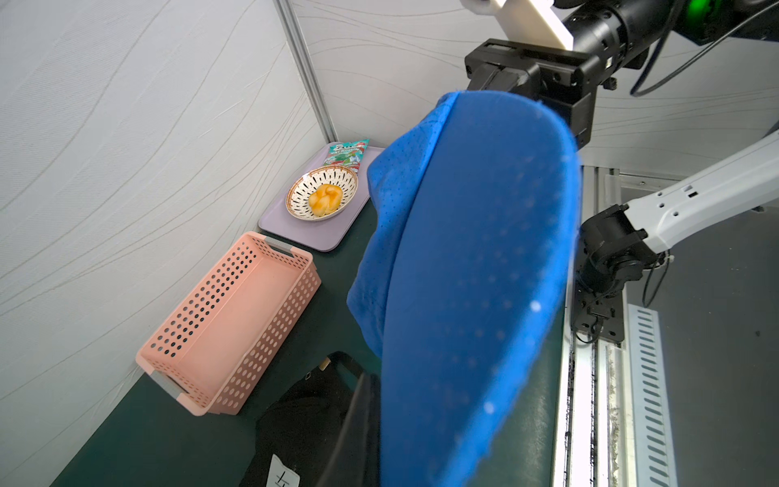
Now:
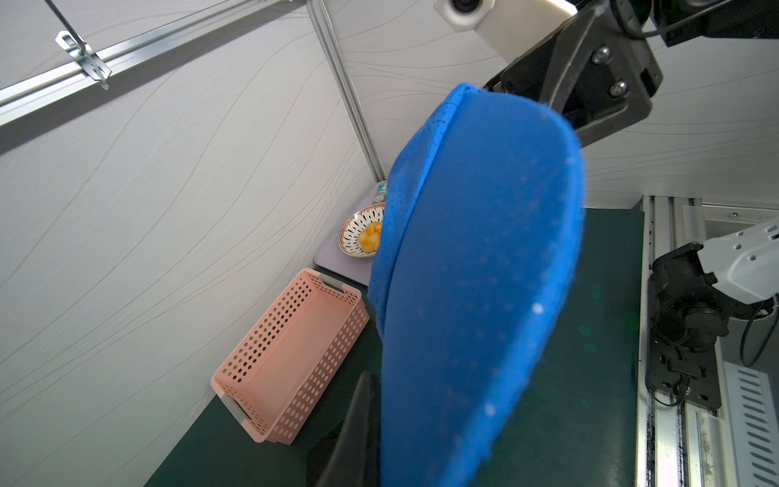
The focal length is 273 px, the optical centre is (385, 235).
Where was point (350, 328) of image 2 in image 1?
[301, 292]
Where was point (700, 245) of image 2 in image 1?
[625, 205]
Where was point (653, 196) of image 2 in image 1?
[582, 166]
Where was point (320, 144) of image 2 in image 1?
[262, 92]
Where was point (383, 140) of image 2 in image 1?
[335, 96]
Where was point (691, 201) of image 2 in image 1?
[612, 171]
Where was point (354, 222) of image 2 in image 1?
[303, 184]
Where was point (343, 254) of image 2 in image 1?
[291, 217]
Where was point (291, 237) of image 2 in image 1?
[230, 197]
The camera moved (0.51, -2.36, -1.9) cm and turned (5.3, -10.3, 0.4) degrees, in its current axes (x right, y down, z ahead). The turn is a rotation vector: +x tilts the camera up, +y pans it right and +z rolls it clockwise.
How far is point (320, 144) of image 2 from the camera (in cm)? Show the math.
Match in image 1: (262, 92)
Lens distortion: small, but non-square pixels can throw off triangulation
Estimated depth ≈ 77.1 cm
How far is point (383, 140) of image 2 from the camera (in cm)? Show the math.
Match in image 1: (335, 96)
Lens distortion: small, but non-square pixels can throw off triangulation
Estimated depth ≈ 87.5 cm
